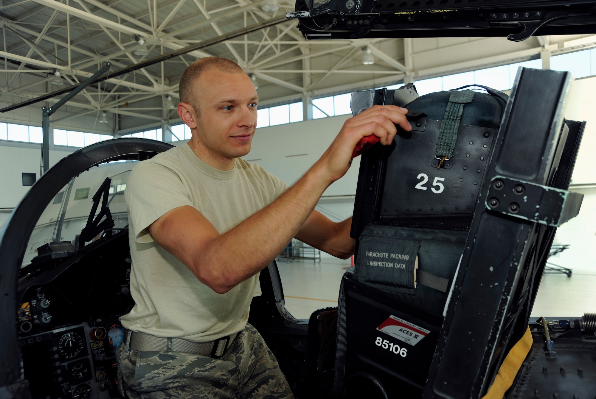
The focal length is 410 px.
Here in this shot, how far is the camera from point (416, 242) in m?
1.15

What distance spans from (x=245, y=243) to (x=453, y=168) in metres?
0.65

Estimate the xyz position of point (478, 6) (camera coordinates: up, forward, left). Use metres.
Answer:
(0.49, 1.06, -0.46)

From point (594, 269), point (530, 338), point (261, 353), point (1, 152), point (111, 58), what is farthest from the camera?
point (1, 152)

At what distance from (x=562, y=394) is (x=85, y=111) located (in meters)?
22.8

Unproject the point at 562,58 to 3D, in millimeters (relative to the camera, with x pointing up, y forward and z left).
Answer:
(3719, 10914, -6985)

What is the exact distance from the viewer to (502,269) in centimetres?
85

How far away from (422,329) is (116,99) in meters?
21.9

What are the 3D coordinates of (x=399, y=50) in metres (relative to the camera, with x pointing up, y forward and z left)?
(4.83, 13.41, -3.29)

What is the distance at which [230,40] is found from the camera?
1077cm

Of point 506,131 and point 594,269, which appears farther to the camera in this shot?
point 594,269

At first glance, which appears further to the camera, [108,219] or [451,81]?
[451,81]

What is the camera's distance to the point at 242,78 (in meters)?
1.69

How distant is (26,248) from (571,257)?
1113 cm

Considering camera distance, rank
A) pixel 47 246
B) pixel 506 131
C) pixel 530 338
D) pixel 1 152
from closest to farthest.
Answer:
pixel 506 131, pixel 530 338, pixel 47 246, pixel 1 152

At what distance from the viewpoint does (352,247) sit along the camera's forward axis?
178 centimetres

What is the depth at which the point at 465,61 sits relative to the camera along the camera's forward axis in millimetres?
12094

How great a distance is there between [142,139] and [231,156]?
1300 mm

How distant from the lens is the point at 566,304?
6453 millimetres

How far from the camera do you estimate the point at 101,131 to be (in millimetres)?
21359

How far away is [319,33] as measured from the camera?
52.7 inches

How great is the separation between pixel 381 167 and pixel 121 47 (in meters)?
13.2

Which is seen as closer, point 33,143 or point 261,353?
point 261,353
